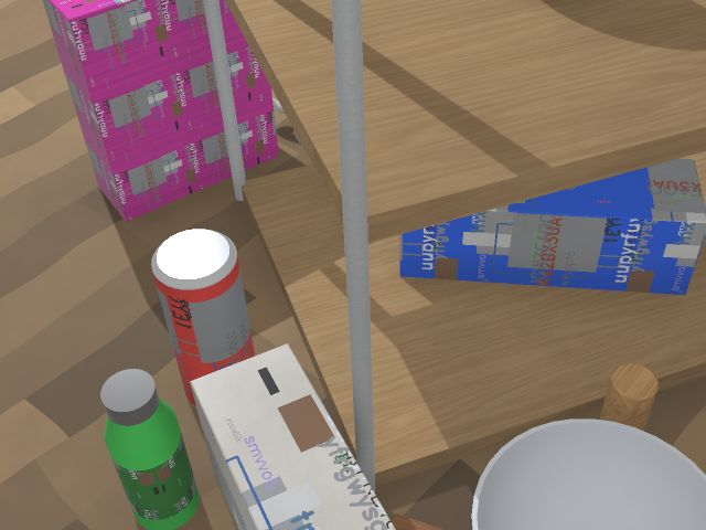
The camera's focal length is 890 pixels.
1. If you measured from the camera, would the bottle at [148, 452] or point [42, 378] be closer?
the bottle at [148, 452]
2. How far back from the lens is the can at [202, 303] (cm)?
54.3 cm
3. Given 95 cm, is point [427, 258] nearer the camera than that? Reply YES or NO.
YES
